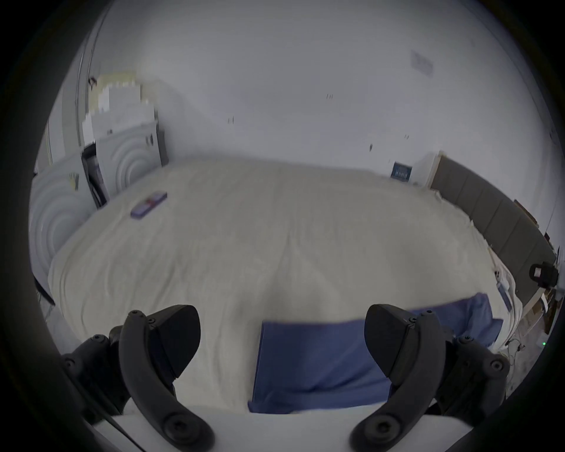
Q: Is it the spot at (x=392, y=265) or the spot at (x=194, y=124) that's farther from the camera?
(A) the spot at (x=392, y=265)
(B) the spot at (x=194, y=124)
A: B
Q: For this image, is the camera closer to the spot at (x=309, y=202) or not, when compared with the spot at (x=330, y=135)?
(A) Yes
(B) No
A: A
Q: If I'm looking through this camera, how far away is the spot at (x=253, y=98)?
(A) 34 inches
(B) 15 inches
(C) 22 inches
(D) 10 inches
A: A
